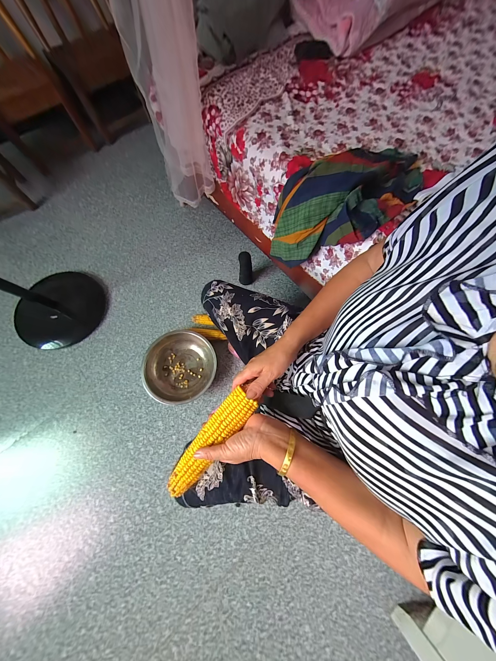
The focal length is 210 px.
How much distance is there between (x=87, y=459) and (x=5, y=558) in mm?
363

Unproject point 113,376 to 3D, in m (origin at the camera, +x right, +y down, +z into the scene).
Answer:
(-0.563, 0.191, 0.874)

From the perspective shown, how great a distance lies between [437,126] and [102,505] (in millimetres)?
1646

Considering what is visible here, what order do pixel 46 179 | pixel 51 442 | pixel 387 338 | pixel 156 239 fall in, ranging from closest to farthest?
pixel 387 338 → pixel 51 442 → pixel 156 239 → pixel 46 179

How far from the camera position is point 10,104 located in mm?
1019

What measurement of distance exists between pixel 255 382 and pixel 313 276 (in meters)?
0.517

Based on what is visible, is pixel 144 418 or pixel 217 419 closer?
pixel 217 419

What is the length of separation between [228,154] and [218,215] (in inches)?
20.23

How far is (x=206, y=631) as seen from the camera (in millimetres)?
637

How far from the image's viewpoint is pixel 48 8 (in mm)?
1019

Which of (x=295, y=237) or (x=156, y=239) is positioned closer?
(x=295, y=237)

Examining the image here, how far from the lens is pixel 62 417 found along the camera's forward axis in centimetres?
82.2

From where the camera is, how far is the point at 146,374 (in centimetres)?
80.3

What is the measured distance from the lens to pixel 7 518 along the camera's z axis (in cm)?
72.8

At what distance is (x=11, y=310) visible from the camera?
0.951 meters

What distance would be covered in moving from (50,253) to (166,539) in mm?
1362

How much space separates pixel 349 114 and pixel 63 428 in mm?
1462

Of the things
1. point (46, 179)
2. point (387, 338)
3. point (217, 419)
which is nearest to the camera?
point (387, 338)

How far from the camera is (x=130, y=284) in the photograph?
1005 mm

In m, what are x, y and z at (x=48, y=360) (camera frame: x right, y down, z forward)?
(-0.849, 0.128, 0.888)

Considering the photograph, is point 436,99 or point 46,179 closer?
point 436,99

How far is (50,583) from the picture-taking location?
0.677 m

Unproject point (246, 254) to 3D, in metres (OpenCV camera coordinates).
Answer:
(-0.004, -0.309, 0.850)
